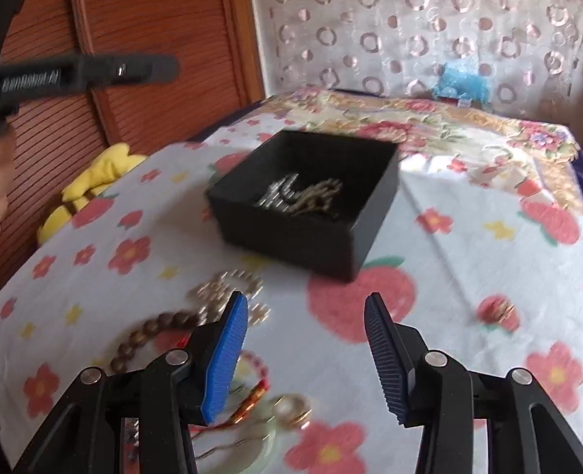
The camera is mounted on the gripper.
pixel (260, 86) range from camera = 2.217 m
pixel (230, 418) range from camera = 0.142 m
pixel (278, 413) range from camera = 0.153 m
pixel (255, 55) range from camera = 2.037 m
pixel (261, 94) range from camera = 2.252 m
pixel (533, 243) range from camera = 0.206 m
